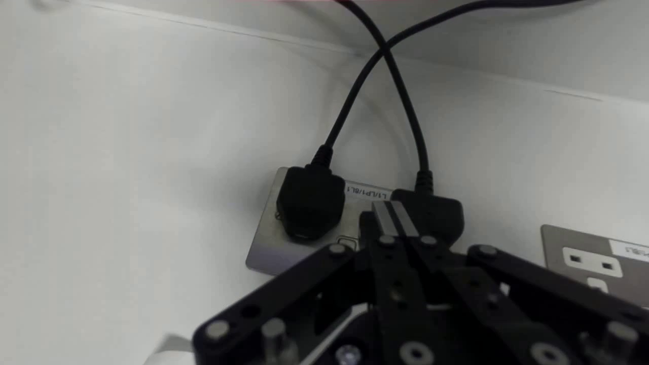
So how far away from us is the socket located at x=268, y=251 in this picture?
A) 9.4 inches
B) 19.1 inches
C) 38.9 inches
A
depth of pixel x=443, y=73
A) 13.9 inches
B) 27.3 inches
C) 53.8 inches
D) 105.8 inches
A
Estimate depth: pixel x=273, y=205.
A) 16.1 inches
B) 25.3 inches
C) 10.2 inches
C
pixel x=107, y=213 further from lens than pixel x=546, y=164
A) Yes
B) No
B
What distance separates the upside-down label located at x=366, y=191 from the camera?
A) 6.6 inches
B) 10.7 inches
B
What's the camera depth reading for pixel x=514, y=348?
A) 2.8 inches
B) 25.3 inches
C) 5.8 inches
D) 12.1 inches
A
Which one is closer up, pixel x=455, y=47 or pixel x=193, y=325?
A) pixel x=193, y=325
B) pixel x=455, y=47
A
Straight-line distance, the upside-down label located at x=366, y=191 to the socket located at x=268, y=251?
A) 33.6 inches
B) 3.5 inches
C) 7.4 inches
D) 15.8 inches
B
